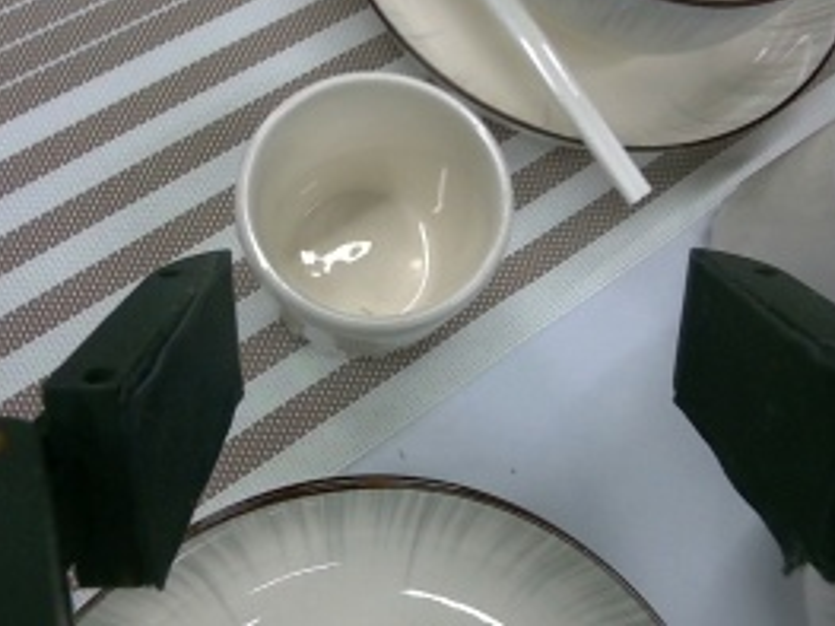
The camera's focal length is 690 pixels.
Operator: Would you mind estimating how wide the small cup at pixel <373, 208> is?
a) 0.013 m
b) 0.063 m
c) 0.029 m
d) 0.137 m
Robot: b
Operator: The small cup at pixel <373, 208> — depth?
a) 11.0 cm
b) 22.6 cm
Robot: b
